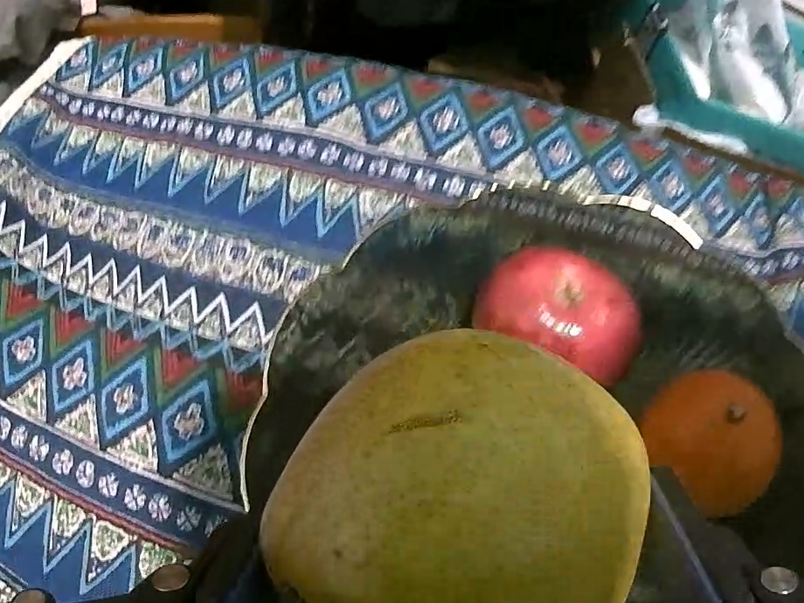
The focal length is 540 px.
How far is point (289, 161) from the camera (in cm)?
28.1
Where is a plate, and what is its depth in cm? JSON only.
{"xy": [388, 264], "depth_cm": 23.0}
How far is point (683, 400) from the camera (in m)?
0.201
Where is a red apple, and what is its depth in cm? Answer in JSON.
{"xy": [557, 325], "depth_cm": 20.0}
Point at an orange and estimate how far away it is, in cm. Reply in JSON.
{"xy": [711, 443], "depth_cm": 18.9}
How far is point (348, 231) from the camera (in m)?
0.270
